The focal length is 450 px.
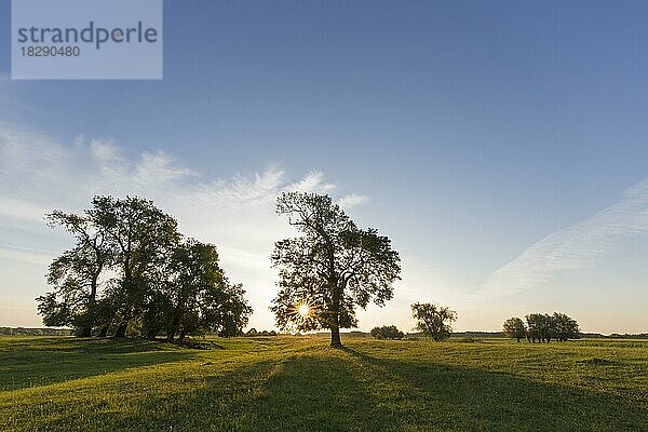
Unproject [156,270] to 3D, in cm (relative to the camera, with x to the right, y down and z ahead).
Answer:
(-2737, 889, 7344)

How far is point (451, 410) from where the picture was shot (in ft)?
64.8

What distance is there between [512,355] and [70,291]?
64203 millimetres

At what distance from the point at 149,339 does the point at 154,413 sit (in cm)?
5837

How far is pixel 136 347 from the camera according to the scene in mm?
60312

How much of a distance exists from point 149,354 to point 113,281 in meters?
24.0

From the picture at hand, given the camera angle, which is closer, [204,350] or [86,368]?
[86,368]

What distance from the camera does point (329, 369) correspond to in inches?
1267

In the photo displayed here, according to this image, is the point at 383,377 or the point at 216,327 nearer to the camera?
the point at 383,377

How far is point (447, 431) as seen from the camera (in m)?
16.3

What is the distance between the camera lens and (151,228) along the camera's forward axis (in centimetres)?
7594

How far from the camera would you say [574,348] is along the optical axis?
2114 inches

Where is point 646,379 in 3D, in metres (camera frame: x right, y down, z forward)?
(19.95, 10.12, 27.88)

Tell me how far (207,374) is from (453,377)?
51.7 ft

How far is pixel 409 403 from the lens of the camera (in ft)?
69.0

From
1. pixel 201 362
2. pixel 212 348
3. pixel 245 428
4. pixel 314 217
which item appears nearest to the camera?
pixel 245 428

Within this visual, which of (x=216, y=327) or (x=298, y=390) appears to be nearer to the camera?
(x=298, y=390)

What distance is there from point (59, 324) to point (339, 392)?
62.6 meters

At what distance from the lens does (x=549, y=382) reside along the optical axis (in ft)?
88.4

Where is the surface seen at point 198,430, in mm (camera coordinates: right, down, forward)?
(-4361, 7431, 15617)

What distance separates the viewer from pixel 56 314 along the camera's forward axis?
69.4 m

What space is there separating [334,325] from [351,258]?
873 centimetres

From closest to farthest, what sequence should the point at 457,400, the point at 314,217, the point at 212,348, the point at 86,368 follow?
the point at 457,400, the point at 86,368, the point at 314,217, the point at 212,348
